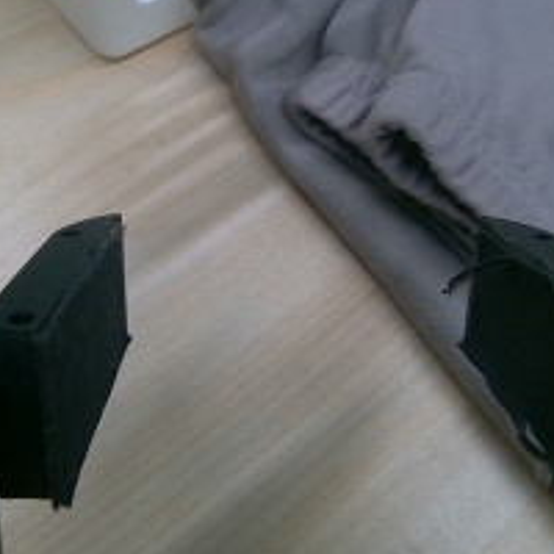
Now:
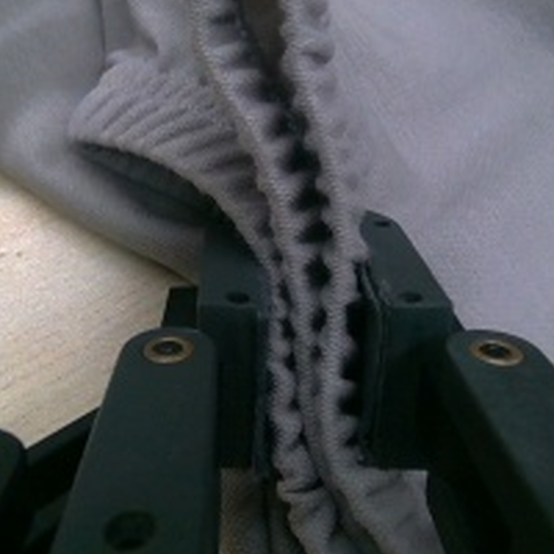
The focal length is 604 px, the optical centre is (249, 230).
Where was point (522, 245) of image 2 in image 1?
out of view
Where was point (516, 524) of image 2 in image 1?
on the gripper
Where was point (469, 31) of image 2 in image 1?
out of view
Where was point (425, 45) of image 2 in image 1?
out of view
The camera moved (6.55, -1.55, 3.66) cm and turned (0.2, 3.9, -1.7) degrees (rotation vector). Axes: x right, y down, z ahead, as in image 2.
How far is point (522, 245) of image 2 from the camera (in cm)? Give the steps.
Match in image 1: out of view, so can't triangulate
Depth by eye ≈ 10.8 cm
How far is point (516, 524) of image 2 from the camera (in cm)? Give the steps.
Match in image 1: it moves with the camera, so can't triangulate
Depth by eye ≈ 5.2 cm
